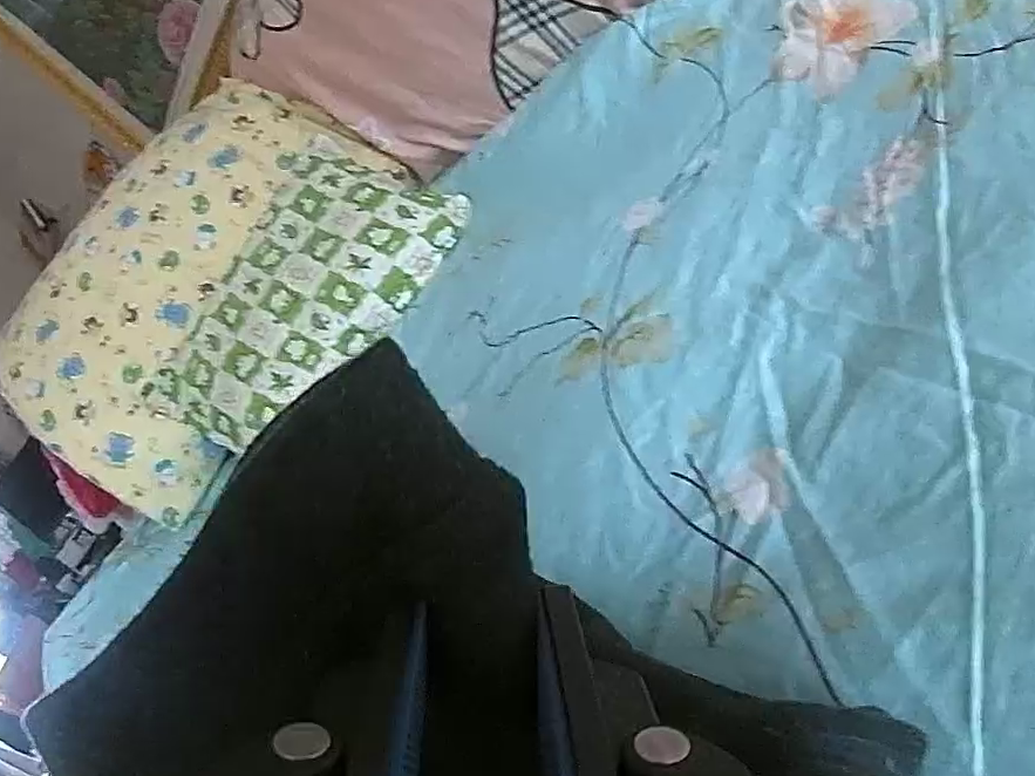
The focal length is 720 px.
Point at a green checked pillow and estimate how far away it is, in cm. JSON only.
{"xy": [341, 251], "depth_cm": 71.6}
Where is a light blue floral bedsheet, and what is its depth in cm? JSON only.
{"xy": [927, 320], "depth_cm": 18.8}
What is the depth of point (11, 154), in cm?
213.0
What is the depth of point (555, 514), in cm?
30.5
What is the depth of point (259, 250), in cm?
75.2
